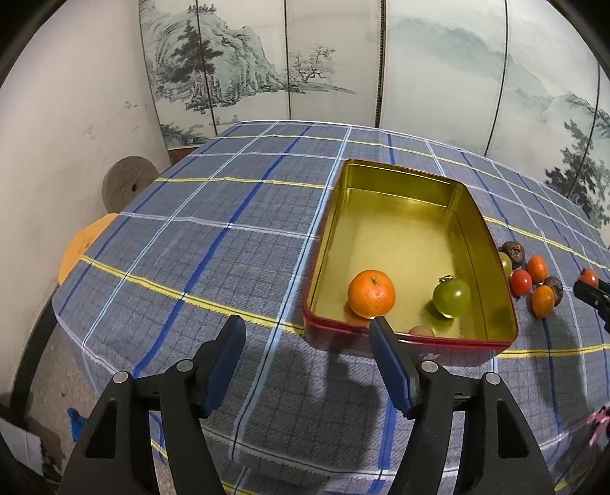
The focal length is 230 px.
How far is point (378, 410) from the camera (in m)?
0.139
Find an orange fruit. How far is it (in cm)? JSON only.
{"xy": [371, 296], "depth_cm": 17.4}
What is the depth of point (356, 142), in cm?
46.1
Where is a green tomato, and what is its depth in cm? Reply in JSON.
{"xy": [452, 294], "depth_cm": 17.0}
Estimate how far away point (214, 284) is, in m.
0.221
